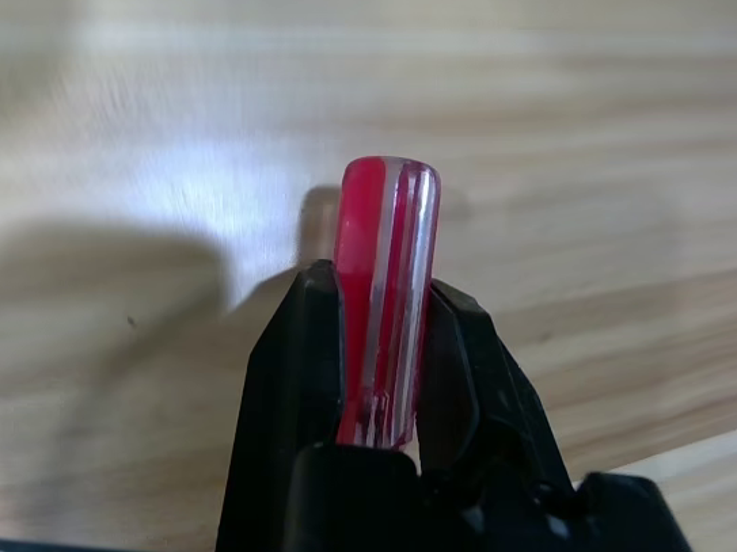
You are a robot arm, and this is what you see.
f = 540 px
[INFO] true distance the spot at pixel [46, 350] to the spot at pixel [402, 246]: 9 centimeters.
[INFO] lens-to-spot at pixel [133, 434] distance: 13 centimeters.
[INFO] the spot at pixel [46, 350] depth (from camera): 13 centimeters.
[INFO] the spot at pixel [402, 246] depth: 11 centimeters.
[INFO] lens-to-spot at pixel [265, 160] distance: 15 centimeters.
